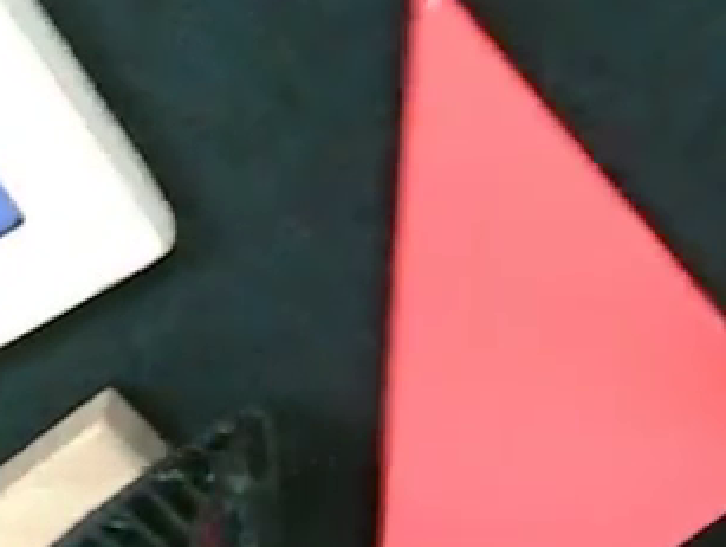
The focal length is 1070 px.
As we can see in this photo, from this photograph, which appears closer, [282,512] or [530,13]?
[530,13]

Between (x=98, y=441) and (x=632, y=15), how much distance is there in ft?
0.25

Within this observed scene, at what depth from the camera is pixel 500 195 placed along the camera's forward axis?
11.7 centimetres

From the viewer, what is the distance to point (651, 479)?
0.438 ft

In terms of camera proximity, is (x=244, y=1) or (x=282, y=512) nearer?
(x=244, y=1)

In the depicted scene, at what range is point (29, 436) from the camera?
0.415 ft

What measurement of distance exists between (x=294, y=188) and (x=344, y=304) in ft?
0.05

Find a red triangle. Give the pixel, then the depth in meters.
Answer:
(559, 384), 0.127 meters

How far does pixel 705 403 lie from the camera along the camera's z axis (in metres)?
0.13

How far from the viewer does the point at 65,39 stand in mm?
110

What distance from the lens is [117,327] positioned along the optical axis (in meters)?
0.12

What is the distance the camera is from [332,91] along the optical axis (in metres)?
0.11

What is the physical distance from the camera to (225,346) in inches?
4.89

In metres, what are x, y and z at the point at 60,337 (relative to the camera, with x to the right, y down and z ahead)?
(-0.034, 0.007, 0.122)

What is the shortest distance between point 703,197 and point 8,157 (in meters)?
0.08

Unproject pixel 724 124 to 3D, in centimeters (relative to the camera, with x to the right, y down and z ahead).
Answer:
(4.0, -1.6, 11.9)

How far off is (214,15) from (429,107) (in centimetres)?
2.4
